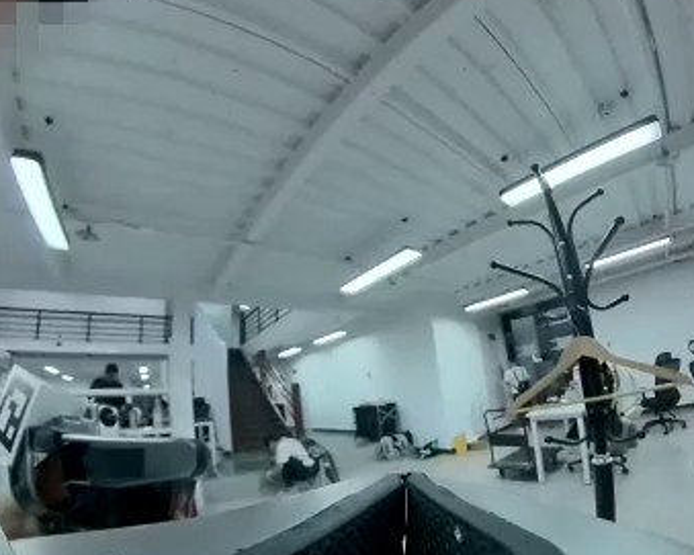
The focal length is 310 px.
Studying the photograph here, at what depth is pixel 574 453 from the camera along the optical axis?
2.72m

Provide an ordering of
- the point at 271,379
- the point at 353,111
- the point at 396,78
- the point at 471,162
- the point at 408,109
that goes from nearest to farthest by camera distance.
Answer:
the point at 396,78 < the point at 353,111 < the point at 408,109 < the point at 471,162 < the point at 271,379

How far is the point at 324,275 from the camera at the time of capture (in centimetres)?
439.1

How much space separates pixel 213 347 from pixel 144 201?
3.67 meters

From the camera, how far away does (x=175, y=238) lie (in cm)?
317.6

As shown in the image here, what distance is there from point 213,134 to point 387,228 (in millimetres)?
1934

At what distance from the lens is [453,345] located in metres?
4.88

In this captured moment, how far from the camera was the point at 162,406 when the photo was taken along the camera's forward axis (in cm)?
323.8

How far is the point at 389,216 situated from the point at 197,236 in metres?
1.97

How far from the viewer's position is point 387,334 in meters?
5.39

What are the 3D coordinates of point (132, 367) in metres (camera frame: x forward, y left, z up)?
(3.682, 2.888, -1.083)

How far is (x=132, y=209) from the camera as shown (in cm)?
261.7

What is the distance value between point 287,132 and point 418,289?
3.61m

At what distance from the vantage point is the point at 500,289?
15.762ft

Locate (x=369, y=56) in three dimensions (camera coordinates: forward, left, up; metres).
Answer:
(1.553, -0.084, 1.212)

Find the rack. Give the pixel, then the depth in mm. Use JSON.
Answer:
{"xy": [596, 418], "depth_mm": 529}

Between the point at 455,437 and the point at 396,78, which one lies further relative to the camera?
the point at 455,437

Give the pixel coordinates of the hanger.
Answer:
(578, 353)

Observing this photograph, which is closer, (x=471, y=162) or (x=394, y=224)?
(x=471, y=162)
